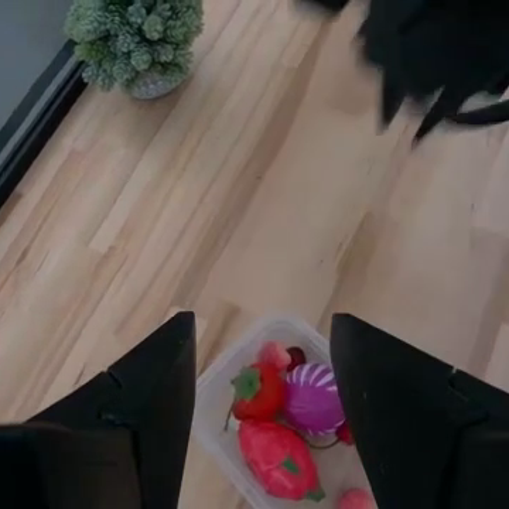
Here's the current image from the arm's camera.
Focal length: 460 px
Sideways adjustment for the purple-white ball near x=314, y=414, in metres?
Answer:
0.059 right
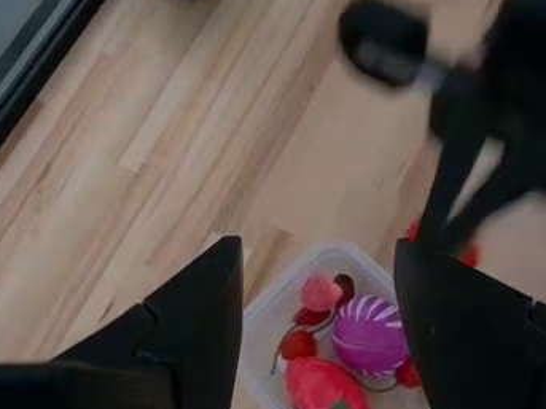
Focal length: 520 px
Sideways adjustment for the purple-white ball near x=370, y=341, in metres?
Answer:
0.055 right
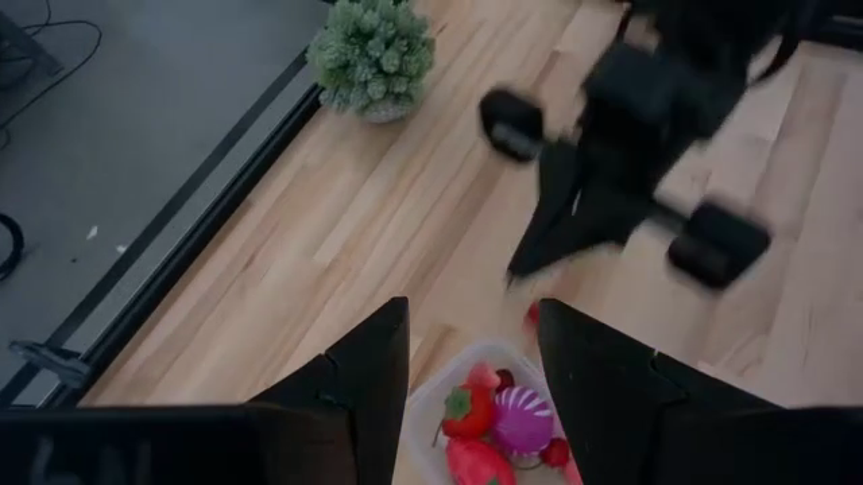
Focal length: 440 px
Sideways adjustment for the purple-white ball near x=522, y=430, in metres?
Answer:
0.059 right
